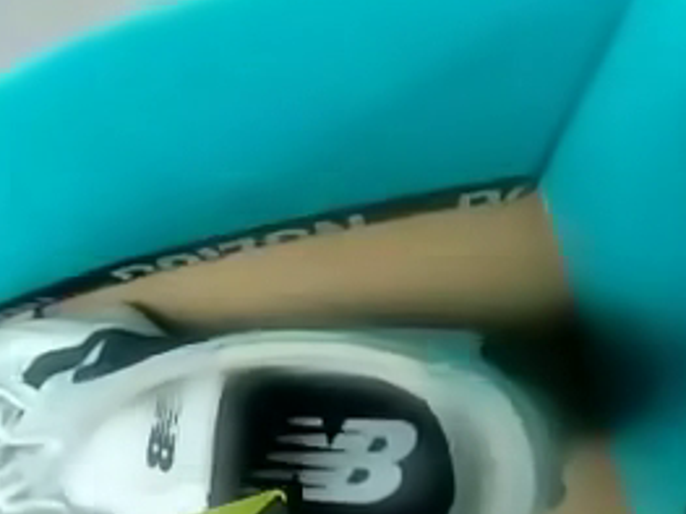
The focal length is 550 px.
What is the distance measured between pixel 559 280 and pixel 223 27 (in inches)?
6.75

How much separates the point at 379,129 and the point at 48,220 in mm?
116

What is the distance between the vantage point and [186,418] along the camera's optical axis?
0.141m

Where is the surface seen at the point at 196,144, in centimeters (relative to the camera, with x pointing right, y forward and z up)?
(-4.3, 15.2, 3.2)

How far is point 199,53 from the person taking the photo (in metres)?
0.116

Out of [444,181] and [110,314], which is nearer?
[444,181]

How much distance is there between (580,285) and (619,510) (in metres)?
0.099

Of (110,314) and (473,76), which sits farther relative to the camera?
(110,314)

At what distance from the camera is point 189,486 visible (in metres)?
0.134

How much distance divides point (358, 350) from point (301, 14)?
0.082 m

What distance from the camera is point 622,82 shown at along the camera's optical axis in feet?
0.430

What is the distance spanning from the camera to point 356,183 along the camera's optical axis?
195mm

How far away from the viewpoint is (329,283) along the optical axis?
233 millimetres

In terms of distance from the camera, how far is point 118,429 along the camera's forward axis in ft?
0.480

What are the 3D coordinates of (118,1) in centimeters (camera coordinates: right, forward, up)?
(-15.6, 31.2, 16.3)

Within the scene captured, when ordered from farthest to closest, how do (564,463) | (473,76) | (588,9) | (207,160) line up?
(564,463)
(207,160)
(473,76)
(588,9)

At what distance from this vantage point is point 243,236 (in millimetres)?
223

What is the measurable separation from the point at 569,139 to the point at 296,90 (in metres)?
0.100

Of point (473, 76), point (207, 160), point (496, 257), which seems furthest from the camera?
point (496, 257)

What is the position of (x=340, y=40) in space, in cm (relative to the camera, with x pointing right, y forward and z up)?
(-0.3, 12.1, 5.0)

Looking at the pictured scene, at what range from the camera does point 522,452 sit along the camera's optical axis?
11.0cm

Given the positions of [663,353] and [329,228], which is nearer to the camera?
[663,353]
